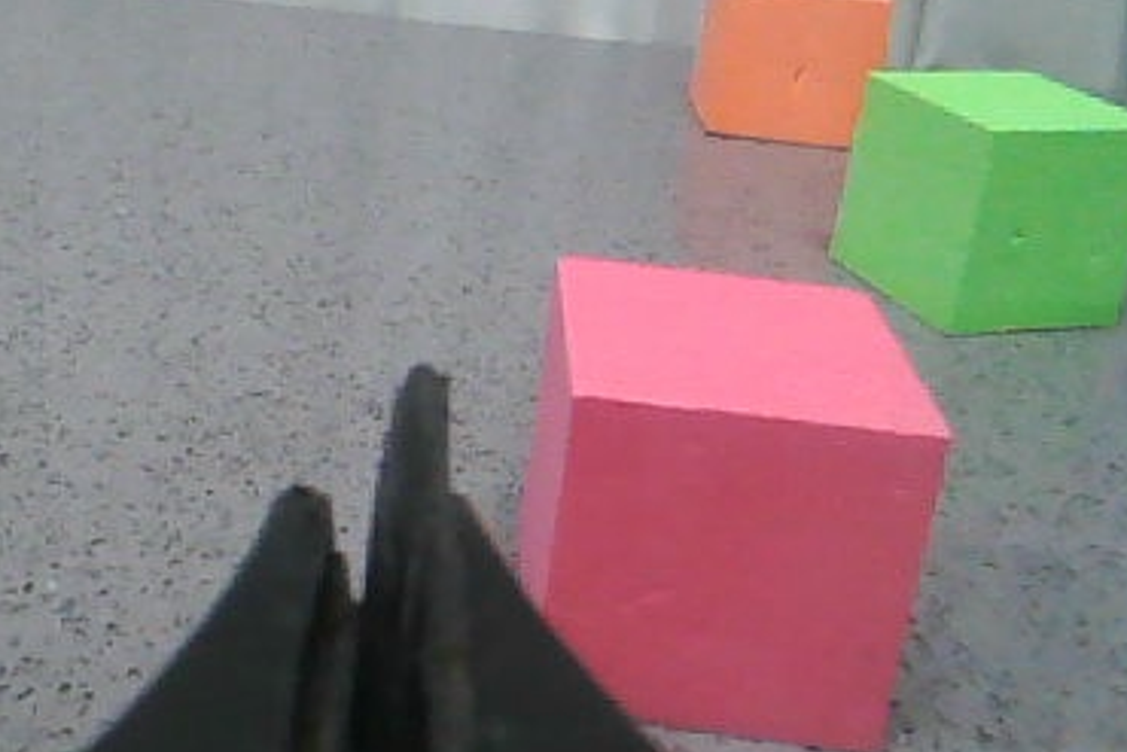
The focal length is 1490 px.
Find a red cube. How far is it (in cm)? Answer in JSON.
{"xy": [729, 497], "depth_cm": 24.0}
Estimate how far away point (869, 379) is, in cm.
25.2
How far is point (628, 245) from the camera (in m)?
0.48
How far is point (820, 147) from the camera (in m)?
0.60
